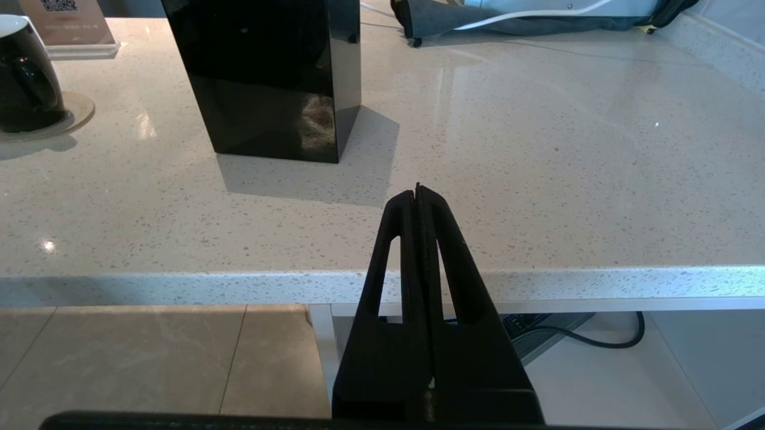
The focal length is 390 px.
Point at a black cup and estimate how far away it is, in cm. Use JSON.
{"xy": [24, 78], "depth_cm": 38.1}
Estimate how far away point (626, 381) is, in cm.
95.2
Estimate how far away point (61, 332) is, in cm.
114.7
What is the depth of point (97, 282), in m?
0.281
